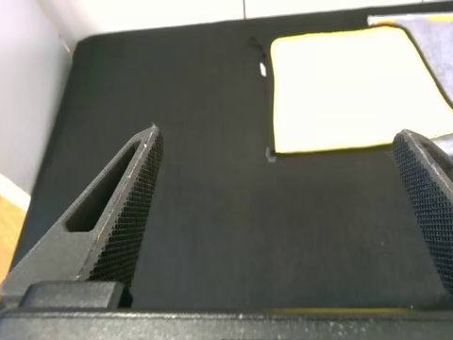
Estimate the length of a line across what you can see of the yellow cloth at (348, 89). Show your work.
True size: about 29.3 cm
Endpoints: (274, 97), (434, 80)
Apparent size = sqrt((434 - 274)^2 + (97 - 80)^2) = 161 px
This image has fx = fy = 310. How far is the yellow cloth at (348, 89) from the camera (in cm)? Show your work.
Depth = focal length * true size / apparent size = 310 * 29.3 / 161 = 56.4 cm
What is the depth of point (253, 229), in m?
0.393
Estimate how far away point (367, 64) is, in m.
0.574
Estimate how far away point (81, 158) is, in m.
0.463
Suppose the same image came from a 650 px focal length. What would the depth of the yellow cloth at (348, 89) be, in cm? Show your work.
Depth = focal length * true size / apparent size = 650 * 29.3 / 161 = 118.3 cm
